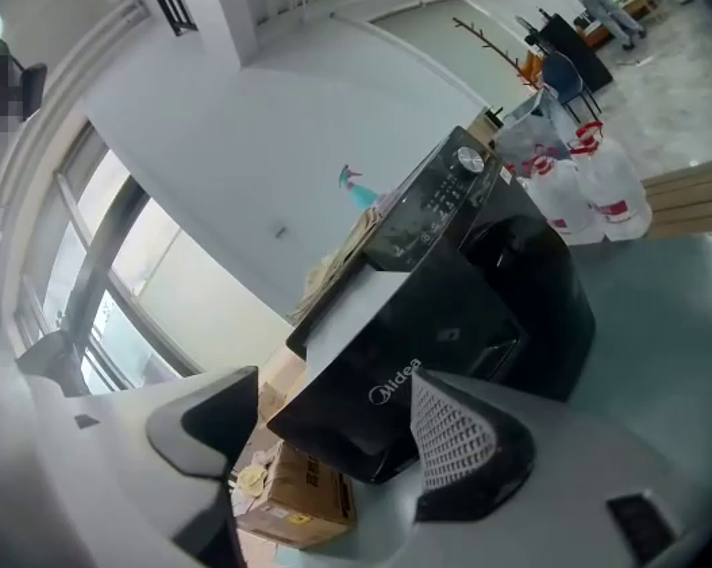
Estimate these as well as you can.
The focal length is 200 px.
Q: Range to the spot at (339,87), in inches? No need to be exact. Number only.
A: 42
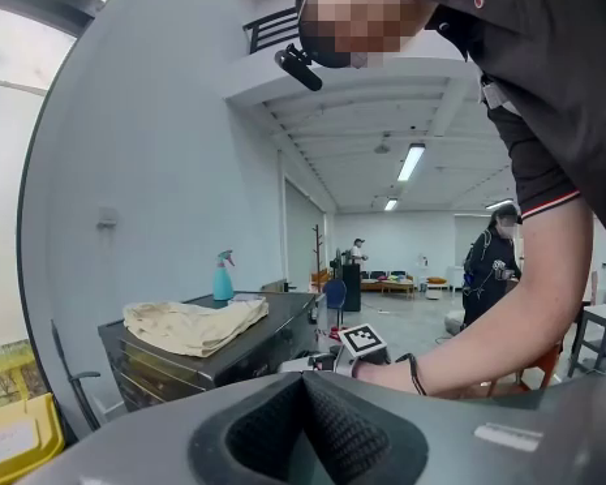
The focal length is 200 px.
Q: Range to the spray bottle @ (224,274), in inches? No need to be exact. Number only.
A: 29
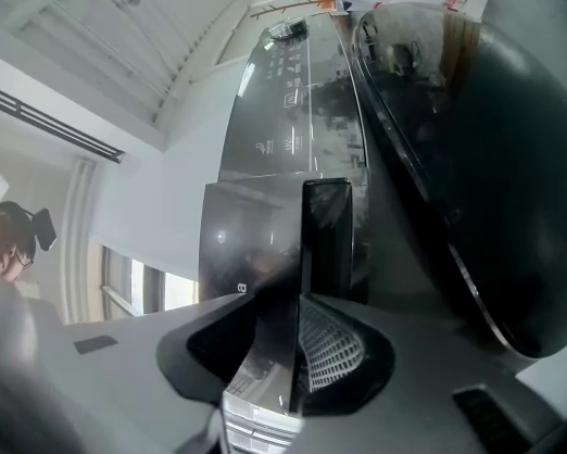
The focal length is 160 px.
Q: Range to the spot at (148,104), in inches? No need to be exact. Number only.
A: 49
